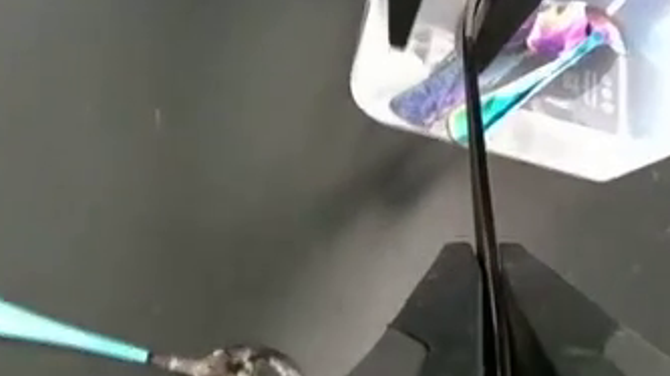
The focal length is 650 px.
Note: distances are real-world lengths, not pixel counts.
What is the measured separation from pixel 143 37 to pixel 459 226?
0.194 meters

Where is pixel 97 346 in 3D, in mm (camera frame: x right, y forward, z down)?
(-99, 293, 67)

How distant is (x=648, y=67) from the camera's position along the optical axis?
390 millimetres

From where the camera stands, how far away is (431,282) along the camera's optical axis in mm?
90

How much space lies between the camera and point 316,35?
377 mm

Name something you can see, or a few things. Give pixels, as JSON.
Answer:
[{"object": "thin black spoon", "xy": [477, 157]}, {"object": "clear tray", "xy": [664, 121]}]

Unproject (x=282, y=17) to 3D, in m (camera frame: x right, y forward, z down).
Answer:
(-0.028, 0.377, -0.097)

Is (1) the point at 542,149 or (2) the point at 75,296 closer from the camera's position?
(2) the point at 75,296

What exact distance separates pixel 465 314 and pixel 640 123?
351 mm

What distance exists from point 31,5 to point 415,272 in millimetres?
237

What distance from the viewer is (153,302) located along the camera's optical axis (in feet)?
1.010

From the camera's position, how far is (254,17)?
373mm

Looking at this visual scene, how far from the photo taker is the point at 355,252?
33.5 centimetres

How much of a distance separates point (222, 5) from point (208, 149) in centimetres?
8.8

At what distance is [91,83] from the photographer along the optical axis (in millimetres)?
340

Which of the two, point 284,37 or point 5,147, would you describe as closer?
point 5,147

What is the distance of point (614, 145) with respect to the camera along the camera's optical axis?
13.19 inches

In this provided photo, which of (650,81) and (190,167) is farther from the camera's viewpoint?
(650,81)
